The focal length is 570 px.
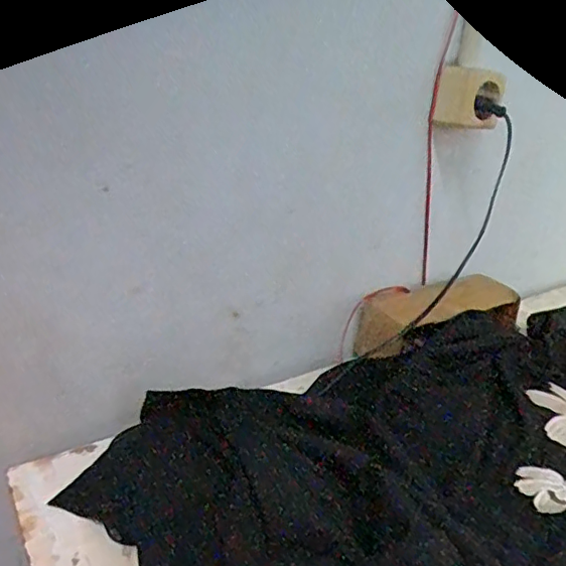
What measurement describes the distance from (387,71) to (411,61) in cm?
2.9

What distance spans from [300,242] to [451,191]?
0.206 meters

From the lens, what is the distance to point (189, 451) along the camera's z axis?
388 millimetres

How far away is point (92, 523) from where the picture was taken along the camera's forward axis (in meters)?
0.434

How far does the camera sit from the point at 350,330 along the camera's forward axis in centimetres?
64.1

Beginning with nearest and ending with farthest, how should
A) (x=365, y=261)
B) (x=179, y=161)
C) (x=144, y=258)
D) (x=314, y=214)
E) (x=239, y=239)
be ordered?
(x=179, y=161), (x=144, y=258), (x=239, y=239), (x=314, y=214), (x=365, y=261)

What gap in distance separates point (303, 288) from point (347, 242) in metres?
0.070

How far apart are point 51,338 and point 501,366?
406 mm

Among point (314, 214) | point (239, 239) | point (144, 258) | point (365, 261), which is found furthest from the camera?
point (365, 261)

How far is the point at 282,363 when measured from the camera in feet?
2.077

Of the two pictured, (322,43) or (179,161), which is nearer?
(179,161)

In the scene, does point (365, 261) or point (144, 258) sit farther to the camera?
point (365, 261)

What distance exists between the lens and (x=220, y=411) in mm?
393

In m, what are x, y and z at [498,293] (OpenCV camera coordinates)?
(0.244, 0.012, 0.649)

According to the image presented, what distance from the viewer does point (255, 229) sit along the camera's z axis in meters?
0.529

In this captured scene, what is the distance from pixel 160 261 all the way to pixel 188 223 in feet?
0.142

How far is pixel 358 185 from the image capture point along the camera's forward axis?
0.595 meters

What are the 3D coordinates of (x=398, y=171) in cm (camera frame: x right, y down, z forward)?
(12.4, -12.0, 61.6)

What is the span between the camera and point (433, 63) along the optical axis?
0.580 meters

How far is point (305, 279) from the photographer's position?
1.980 ft

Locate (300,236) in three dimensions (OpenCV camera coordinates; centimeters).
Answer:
(1.8, -4.7, 57.5)

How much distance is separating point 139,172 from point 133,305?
16.6 centimetres
